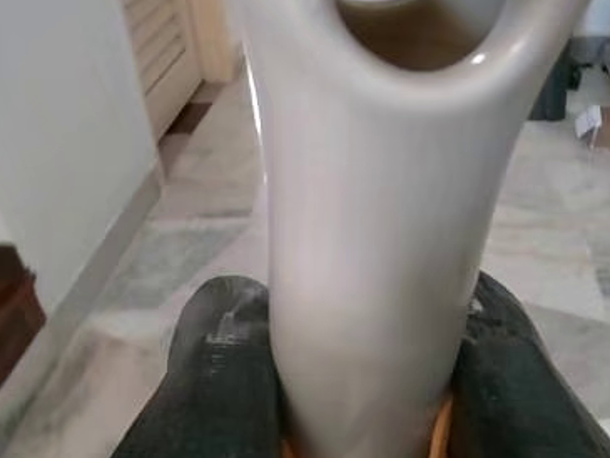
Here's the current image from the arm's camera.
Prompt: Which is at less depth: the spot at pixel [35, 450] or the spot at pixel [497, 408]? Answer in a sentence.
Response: Depth-wise, of the spot at pixel [35, 450] and the spot at pixel [497, 408], the nearer is the spot at pixel [497, 408].

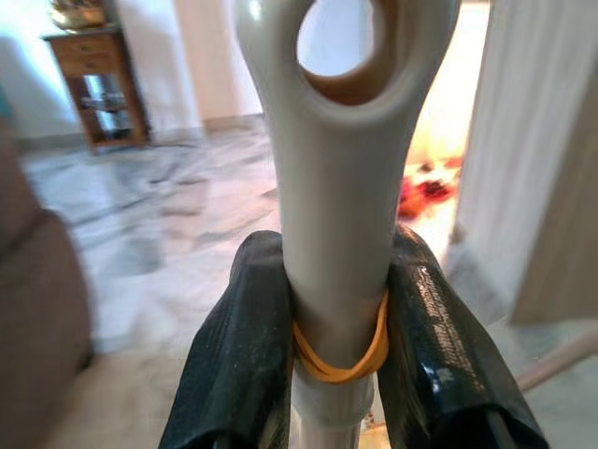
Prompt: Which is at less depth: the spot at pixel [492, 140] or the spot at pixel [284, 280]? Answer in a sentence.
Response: Depth-wise, of the spot at pixel [492, 140] and the spot at pixel [284, 280], the nearer is the spot at pixel [284, 280].

